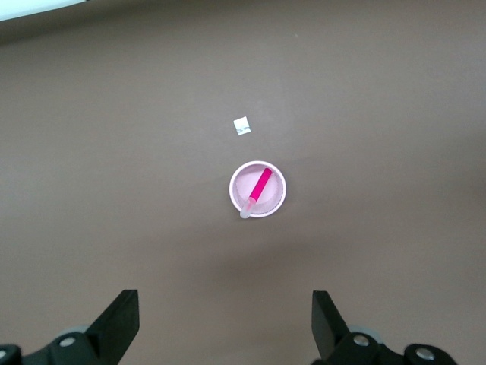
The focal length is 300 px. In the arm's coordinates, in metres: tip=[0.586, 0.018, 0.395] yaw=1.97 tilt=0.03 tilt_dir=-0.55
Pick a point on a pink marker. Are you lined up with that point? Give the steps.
Pink marker: pixel (259, 188)
Spot straight below the gripper: (245, 196)
Offset right in the image ≈ 0.026 m
Offset up in the image ≈ 0.017 m
Image right, in the arm's axes = (cos(yaw), sin(yaw)) = (cos(1.97), sin(1.97)) = (-0.389, 0.921)
Image up, in the arm's axes = (-sin(yaw), cos(yaw)) = (-0.921, -0.389)
Move = offset right * image right + offset up * image up = 0.026 * (-0.389, 0.921) + 0.017 * (-0.921, -0.389) = (-0.026, 0.017) m
Goal = tip + move = (0.586, 0.018) + (-0.026, 0.017) = (0.560, 0.035) m
Distance to move = sqrt((-0.026)^2 + 0.017^2) = 0.031 m
Lined up (within 0.02 m)? 0.031 >= 0.02, so no
